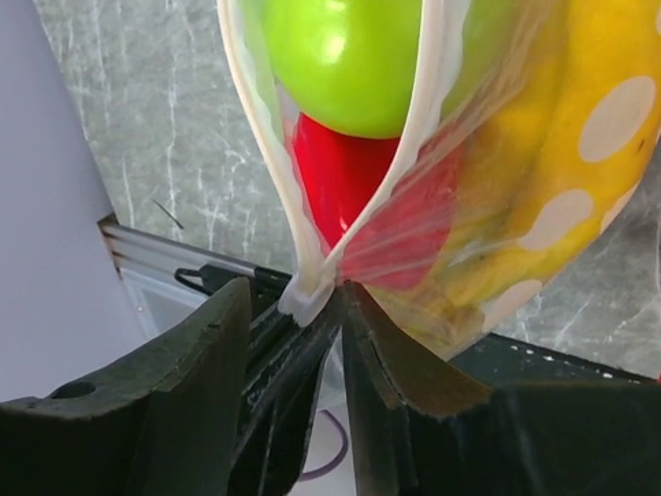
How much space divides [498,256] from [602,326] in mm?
206

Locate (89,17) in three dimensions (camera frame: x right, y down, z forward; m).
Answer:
(-0.234, -0.224, 0.502)

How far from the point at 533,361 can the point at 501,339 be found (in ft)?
0.087

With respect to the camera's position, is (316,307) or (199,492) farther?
(316,307)

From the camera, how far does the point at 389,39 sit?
0.141m

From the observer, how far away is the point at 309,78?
0.497 feet

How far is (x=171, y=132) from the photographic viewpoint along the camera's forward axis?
520 mm

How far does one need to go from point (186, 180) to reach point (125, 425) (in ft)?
1.695

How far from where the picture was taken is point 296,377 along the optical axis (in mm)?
166

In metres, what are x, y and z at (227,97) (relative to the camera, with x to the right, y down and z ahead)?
(-0.087, -0.127, 0.449)

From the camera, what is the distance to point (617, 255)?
328mm

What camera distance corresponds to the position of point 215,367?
0.320 ft

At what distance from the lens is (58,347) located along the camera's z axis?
2.260ft

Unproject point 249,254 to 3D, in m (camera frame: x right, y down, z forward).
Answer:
(-0.083, 0.006, 0.551)

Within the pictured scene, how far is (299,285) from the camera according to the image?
6.29 inches

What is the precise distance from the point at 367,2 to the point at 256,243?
407 millimetres

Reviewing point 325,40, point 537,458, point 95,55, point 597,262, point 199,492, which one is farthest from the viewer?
point 95,55

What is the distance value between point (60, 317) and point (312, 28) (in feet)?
2.157

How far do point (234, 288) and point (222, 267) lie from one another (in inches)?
18.05

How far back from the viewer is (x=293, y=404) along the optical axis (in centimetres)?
17.7

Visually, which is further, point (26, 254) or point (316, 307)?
point (26, 254)

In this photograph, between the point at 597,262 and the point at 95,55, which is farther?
the point at 95,55

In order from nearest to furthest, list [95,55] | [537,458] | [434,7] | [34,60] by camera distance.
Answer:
[537,458], [434,7], [95,55], [34,60]
